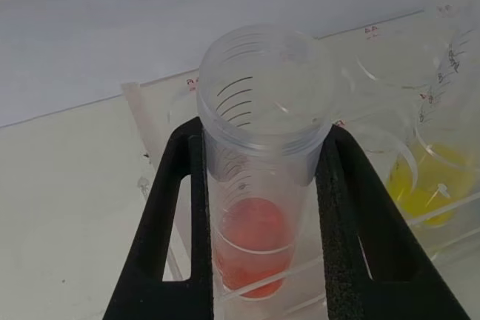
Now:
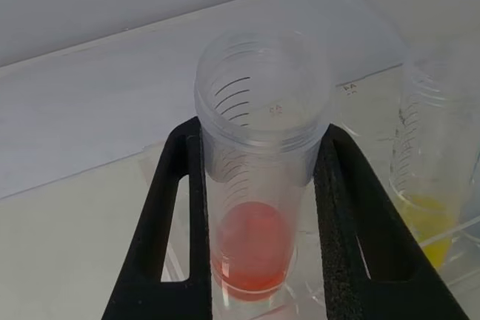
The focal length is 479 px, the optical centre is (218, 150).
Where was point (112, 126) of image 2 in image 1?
[98, 64]
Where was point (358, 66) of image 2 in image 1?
[366, 13]
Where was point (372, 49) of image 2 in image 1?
out of view
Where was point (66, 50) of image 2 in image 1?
out of view
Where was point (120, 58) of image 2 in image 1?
out of view
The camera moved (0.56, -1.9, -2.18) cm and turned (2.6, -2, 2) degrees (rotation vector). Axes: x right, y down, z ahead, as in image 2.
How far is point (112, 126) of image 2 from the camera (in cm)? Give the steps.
In image 1: (98, 64)
Lens distortion: small
Corrected for the turn = (98, 64) rotated by (-2.6, 2, -2) degrees = (114, 91)
Parallax in y = 91 - 126 = -35 px
Pixels from centre = 91 - 150 = -59 px
Depth = (focal length * move down - pixels from centre * move ahead) / parallax = (479 * (-1.9) - (-59) * (-2.18)) / (-35) = (-910.1 - 128.62) / (-35) = -1038.72 / (-35) = 29.7 cm
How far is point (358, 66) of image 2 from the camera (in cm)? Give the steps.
In image 1: (366, 13)
Lens distortion: small
Corrected for the turn = (366, 13) rotated by (-2.6, 2, -2) degrees = (378, 29)
Parallax in y = 29 - 66 = -37 px
Pixels from centre = 29 - 150 = -121 px
Depth = (focal length * move down - pixels from centre * move ahead) / parallax = (479 * (-1.9) - (-121) * (-2.18)) / (-37) = (-910.1 - 263.78) / (-37) = -1173.88 / (-37) = 31.7 cm
